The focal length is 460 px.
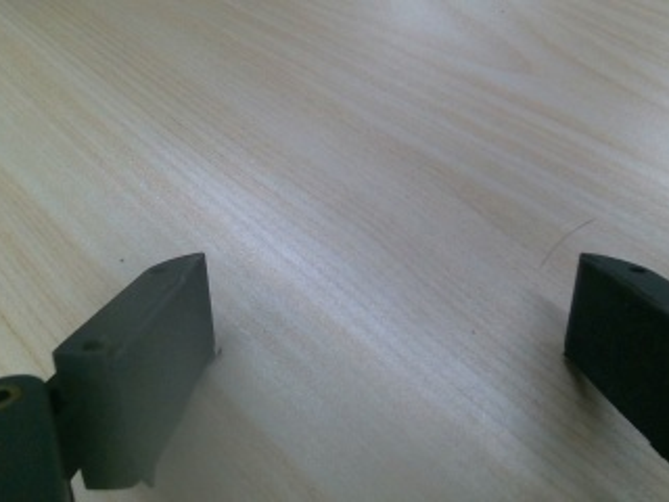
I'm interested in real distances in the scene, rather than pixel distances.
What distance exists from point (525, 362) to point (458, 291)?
0.86 inches

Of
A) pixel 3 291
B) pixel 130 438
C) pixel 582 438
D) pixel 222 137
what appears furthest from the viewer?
pixel 222 137

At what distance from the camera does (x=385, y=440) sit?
0.308 ft

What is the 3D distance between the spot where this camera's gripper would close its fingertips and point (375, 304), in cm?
0.8

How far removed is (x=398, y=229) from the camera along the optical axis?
0.12 meters

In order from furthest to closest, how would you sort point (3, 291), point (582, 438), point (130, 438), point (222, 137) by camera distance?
point (222, 137) → point (3, 291) → point (582, 438) → point (130, 438)

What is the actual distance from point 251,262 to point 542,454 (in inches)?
3.06

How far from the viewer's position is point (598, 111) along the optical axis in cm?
13.6

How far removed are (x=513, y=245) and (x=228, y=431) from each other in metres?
0.08

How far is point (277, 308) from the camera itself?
0.356 ft

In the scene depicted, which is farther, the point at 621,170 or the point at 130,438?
the point at 621,170

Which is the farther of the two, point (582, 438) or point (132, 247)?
point (132, 247)

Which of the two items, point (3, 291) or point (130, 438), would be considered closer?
point (130, 438)

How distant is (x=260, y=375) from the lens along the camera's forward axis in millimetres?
101

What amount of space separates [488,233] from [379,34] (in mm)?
83

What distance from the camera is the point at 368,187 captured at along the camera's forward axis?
0.12m

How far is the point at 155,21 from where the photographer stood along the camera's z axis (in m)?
0.16

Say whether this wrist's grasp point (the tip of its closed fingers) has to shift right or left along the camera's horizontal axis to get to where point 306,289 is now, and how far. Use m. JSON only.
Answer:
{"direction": "left", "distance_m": 0.019}

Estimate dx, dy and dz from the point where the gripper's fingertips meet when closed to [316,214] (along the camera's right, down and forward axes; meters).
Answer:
(-0.017, -0.016, 0.009)

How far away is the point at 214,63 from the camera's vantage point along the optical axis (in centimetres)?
15.0

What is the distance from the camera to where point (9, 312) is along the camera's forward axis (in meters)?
0.11

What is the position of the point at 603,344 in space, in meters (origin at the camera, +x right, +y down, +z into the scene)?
(0.047, 0.016, 0.078)

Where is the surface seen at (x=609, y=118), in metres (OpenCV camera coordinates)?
(0.083, -0.040, 0.134)

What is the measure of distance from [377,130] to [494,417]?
84 mm

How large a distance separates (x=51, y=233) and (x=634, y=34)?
0.19m

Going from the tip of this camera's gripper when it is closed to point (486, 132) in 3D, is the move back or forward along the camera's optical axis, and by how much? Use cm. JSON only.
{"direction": "forward", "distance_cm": 2.1}

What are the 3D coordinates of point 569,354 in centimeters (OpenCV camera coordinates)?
(5.3, 2.3, 10.0)
